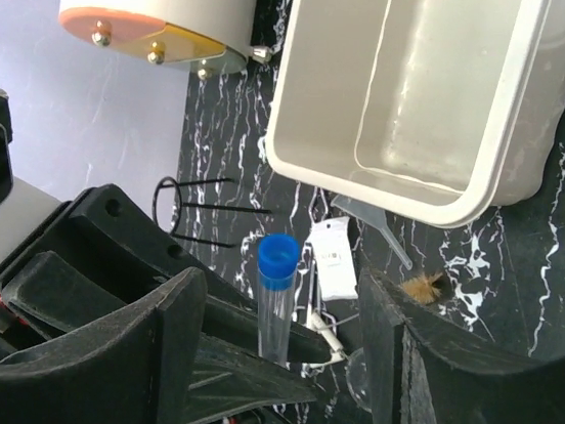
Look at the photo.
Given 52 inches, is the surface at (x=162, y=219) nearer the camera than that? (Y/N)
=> Y
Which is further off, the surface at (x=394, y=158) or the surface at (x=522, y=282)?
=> the surface at (x=394, y=158)
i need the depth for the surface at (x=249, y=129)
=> around 26.7 inches
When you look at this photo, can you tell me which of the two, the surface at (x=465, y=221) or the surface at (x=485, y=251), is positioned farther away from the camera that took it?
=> the surface at (x=485, y=251)
